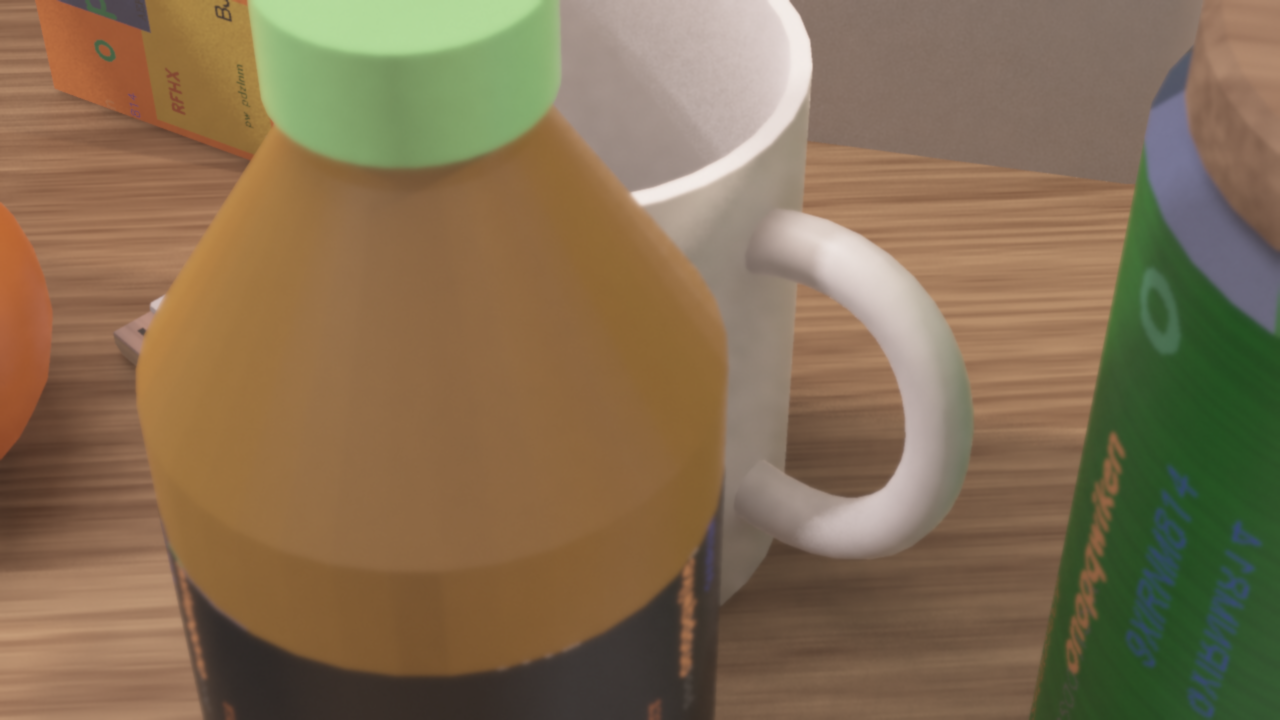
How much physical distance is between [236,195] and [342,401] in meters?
0.027

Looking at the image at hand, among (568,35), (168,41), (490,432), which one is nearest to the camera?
(490,432)

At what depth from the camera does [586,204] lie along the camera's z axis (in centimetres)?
22.3

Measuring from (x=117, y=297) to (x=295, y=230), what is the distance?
220 mm

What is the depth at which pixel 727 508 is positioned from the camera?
1.155ft

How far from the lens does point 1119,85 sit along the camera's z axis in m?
0.437

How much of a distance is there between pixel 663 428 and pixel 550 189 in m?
0.029

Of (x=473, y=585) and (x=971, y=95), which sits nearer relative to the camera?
(x=473, y=585)

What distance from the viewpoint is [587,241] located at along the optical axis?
22.2 cm

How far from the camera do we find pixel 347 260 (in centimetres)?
21.4

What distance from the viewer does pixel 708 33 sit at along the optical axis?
35.4cm

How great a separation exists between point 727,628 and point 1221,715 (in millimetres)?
106

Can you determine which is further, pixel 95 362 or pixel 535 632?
pixel 95 362

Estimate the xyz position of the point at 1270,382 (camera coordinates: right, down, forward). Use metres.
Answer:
(0.070, 0.002, 0.242)

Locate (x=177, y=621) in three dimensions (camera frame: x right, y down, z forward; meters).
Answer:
(-0.078, 0.044, 0.365)

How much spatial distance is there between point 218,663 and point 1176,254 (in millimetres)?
119

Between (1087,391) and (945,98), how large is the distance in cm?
7.6

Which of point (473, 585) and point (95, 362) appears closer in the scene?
point (473, 585)

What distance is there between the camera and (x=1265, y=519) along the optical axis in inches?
9.95

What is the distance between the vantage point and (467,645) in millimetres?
228

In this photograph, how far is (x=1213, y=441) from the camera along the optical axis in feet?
0.835

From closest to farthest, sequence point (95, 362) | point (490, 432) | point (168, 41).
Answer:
point (490, 432)
point (95, 362)
point (168, 41)

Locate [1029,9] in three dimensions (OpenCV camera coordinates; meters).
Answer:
(0.077, -0.069, 0.430)
